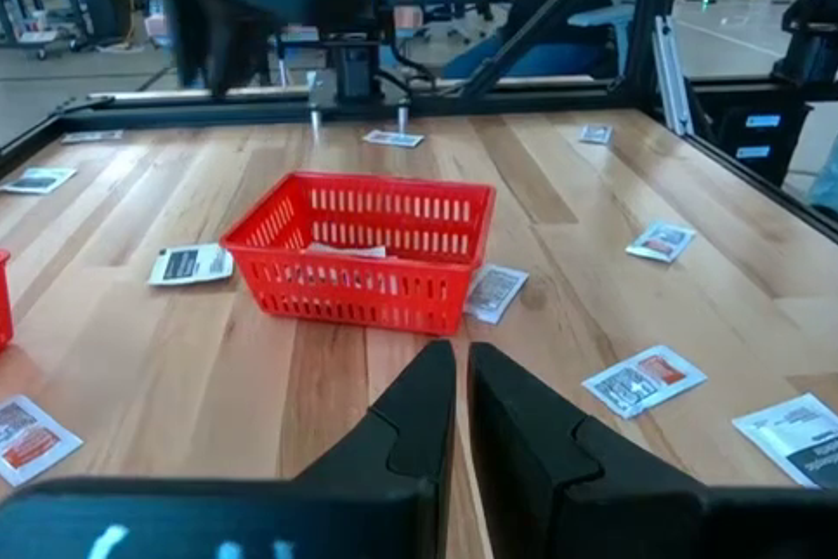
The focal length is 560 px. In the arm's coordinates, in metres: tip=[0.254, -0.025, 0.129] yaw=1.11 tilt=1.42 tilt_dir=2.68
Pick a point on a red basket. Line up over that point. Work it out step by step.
Red basket: pixel (399, 292)
Where the gripper would land: below the image
Offset right in the image ~ -0.022 m
Offset up in the image ~ 0.186 m
Image right, in the arm's axes = (cos(yaw), sin(yaw)) = (cos(1.11), sin(1.11)) = (0.445, 0.896)
Image up, in the arm's axes = (-sin(yaw), cos(yaw)) = (-0.896, 0.445)
Move = offset right * image right + offset up * image up = -0.022 * (0.445, 0.896) + 0.186 * (-0.896, 0.445) = (-0.176, 0.063) m
New position = tip + move = (0.254, -0.025) + (-0.176, 0.063) = (0.078, 0.038) m
Length of the move = sqrt((-0.176)**2 + 0.063**2) = 0.187 m
Lined up to begin with (within 0.02 m)? 0.187 >= 0.02, so no
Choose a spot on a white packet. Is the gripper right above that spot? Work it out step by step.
White packet: pixel (14, 434)
Where the gripper would land: below the image
Offset right in the image ~ -0.216 m
Offset up in the image ~ 0.120 m
Image right, in the arm's axes = (cos(yaw), sin(yaw)) = (cos(1.11), sin(1.11)) = (0.445, 0.896)
Image up, in the arm's axes = (-sin(yaw), cos(yaw)) = (-0.896, 0.445)
Move = offset right * image right + offset up * image up = -0.216 * (0.445, 0.896) + 0.120 * (-0.896, 0.445) = (-0.204, -0.140) m
New position = tip + move = (0.254, -0.025) + (-0.204, -0.140) = (0.050, -0.165) m
Length of the move = sqrt((-0.204)**2 + (-0.140)**2) = 0.247 m
Lined up (within 0.02 m)? 0.247 >= 0.02, so no
